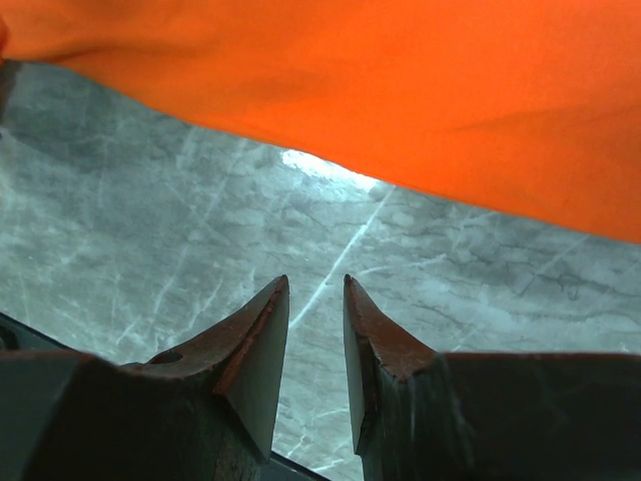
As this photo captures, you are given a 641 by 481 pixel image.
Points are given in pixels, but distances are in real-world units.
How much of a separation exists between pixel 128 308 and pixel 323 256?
170mm

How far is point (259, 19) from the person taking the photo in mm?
172

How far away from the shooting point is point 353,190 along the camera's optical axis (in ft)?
0.627

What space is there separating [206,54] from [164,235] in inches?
4.53

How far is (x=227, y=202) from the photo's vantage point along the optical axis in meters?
0.221

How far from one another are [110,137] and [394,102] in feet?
0.567

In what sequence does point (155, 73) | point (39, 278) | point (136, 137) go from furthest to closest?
point (39, 278)
point (136, 137)
point (155, 73)

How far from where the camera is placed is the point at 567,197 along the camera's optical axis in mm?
157

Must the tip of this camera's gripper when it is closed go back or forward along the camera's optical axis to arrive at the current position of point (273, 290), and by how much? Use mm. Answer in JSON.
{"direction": "back", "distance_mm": 20}

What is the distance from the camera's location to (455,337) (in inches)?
7.84

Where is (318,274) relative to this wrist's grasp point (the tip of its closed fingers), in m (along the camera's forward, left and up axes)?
(0.067, 0.000, -0.001)

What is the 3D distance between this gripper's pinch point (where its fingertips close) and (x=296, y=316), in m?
0.089

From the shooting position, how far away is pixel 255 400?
0.088 m

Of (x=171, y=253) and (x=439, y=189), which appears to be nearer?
(x=439, y=189)

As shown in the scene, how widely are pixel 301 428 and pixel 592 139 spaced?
23.8 centimetres

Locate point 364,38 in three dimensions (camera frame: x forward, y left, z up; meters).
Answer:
(0.162, -0.015, 0.083)

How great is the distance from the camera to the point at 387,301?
8.12 inches

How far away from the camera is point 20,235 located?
1.006 feet

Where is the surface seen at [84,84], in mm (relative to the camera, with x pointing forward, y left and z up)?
(228, 143, 90)

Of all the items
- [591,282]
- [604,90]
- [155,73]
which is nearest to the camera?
[604,90]

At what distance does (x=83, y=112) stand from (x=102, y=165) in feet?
0.107

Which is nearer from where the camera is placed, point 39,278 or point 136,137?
point 136,137

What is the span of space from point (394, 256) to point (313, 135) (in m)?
0.070

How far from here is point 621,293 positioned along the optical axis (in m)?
0.164

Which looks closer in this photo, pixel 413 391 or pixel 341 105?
pixel 413 391

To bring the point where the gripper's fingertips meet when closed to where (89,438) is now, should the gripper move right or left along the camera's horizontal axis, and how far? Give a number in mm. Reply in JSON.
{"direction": "left", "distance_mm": 16}

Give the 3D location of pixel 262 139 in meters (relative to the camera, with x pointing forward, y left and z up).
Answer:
(0.196, 0.033, 0.049)
